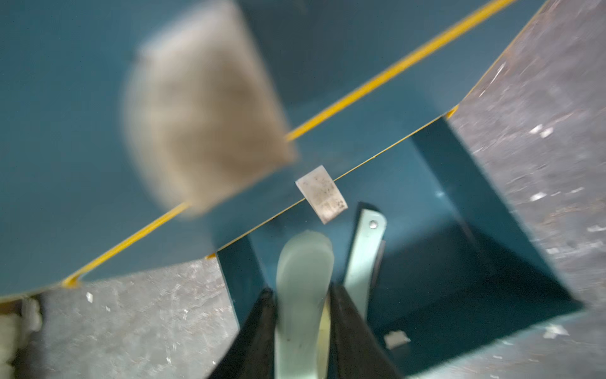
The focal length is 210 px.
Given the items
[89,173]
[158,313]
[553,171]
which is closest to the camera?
[89,173]

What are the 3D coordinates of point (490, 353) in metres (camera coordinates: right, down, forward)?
(0.139, 0.119, 0.157)

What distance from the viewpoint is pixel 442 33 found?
5.3cm

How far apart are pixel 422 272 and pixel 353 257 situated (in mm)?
57

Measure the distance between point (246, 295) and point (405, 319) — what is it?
125 millimetres

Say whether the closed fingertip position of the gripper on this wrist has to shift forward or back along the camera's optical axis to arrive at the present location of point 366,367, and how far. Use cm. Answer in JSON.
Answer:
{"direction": "back", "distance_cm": 3.8}

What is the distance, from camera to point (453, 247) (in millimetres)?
173

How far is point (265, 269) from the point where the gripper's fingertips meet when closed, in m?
0.117

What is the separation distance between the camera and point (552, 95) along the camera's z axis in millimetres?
176

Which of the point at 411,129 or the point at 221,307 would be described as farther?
the point at 221,307

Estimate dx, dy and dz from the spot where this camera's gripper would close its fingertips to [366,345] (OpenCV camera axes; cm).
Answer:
(1.9, -0.4, -3.1)

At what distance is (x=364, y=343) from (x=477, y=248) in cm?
15.7

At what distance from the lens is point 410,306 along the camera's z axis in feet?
0.566

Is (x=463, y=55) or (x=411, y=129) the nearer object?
(x=463, y=55)

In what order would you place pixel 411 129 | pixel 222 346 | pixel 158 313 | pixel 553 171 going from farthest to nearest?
pixel 158 313, pixel 222 346, pixel 553 171, pixel 411 129

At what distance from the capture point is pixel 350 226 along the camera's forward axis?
0.635 feet

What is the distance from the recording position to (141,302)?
9.29 inches

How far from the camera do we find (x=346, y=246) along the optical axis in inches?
7.53

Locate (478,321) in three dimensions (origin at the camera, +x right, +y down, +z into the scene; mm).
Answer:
(102, 77, 123)

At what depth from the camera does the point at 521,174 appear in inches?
6.77

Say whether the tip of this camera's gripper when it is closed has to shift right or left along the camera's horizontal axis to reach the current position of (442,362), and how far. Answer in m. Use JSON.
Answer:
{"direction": "right", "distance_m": 0.071}

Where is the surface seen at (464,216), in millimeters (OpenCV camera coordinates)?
(126, 26, 165)

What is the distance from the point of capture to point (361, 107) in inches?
2.55

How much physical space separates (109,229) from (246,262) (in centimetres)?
13.7

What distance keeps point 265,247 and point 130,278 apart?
174 millimetres

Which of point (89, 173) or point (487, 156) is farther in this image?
point (487, 156)

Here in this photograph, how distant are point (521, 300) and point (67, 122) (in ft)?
0.670
